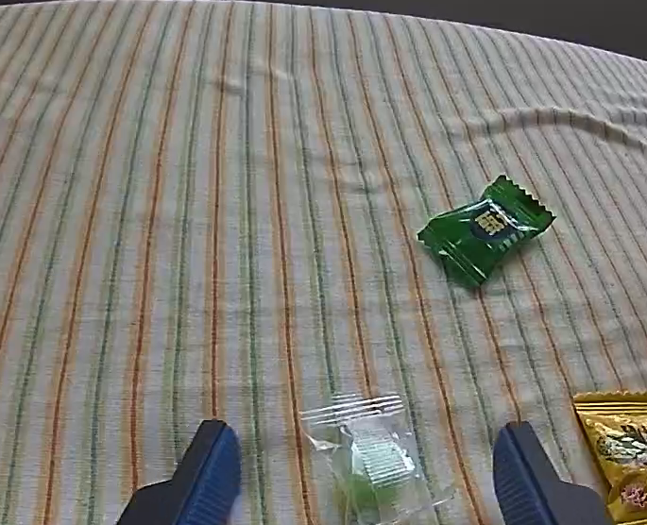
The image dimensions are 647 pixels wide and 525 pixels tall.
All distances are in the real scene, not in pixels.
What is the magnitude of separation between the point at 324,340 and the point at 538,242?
0.083 m

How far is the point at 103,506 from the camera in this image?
0.104 metres

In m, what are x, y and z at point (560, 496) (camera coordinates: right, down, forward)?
(0.039, 0.039, 0.086)

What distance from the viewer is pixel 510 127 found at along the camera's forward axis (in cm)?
22.0

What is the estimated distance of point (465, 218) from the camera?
0.172 m

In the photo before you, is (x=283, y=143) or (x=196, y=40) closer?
(x=283, y=143)

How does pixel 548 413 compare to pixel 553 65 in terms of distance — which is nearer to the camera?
pixel 548 413

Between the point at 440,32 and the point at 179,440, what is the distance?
0.228m

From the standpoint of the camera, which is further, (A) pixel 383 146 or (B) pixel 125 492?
(A) pixel 383 146

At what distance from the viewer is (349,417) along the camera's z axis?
0.420ft

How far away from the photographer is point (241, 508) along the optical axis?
4.33 inches

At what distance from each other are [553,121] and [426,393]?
0.151m

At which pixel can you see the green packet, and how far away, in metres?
[487, 230], 0.171 metres

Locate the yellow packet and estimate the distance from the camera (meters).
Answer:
(643, 460), 0.123 meters

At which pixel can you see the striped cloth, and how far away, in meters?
(95, 243), 0.149 meters

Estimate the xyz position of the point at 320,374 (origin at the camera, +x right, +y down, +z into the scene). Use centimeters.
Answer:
(-0.1, 2.6, 13.4)

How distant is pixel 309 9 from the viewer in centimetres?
25.8

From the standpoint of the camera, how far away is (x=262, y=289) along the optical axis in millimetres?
148

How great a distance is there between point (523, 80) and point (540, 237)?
0.105m

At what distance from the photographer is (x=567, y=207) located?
194 millimetres
